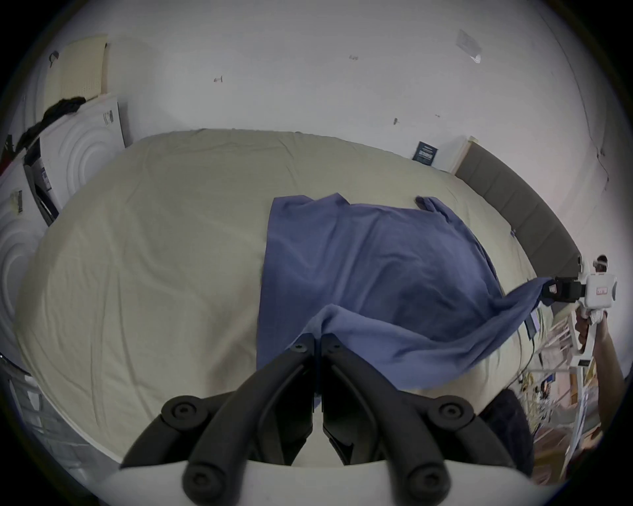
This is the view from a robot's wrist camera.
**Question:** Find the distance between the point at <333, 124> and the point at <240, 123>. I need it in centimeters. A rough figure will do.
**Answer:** Roughly 50 centimeters in a straight line.

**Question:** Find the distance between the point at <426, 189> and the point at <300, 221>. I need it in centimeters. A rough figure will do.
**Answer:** Roughly 59 centimeters in a straight line.

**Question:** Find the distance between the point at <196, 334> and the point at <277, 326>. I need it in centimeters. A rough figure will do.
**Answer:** Roughly 11 centimeters in a straight line.

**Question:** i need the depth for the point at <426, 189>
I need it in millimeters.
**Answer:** About 643 millimeters.

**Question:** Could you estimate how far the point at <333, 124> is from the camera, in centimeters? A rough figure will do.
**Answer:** About 86 centimeters.

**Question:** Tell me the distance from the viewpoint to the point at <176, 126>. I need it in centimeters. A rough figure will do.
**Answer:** Estimated at 68 centimeters.

